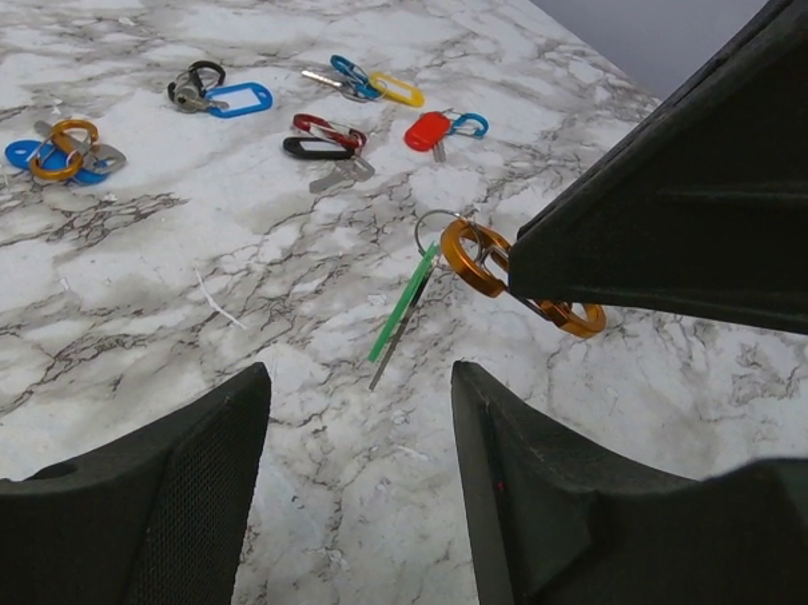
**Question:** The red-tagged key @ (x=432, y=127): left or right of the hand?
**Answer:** Right.

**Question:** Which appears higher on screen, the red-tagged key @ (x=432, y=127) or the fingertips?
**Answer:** The red-tagged key @ (x=432, y=127).

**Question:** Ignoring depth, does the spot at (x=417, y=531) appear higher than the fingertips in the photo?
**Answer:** No.

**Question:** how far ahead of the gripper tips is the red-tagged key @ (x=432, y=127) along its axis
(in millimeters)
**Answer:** 273 mm.

